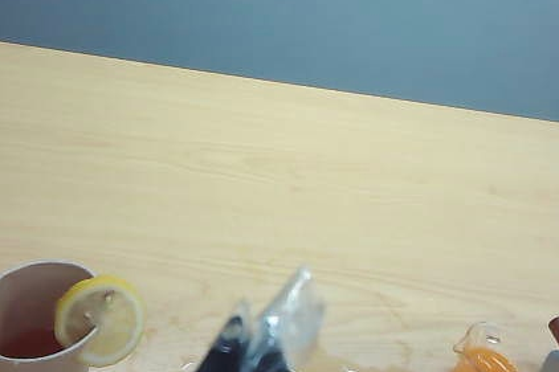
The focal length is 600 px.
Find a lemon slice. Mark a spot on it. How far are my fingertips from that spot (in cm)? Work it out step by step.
Where the fingertips would meet: at (247, 341), depth ≈ 9.5 cm
Lemon slice: at (105, 303), depth ≈ 36.9 cm
Ahead = object depth − fingertip depth = 36.9 − 9.5 = 27.4 cm
Right of the fingertips ≈ -11.4 cm
Down from the fingertips ≈ 8.6 cm
Distance = √(ahead² + right² + down²) = √(27.4² + (-11.4)² + 8.6²) = 30.9 cm
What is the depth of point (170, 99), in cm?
75.2
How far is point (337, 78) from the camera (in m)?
2.05
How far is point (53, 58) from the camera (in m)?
0.77
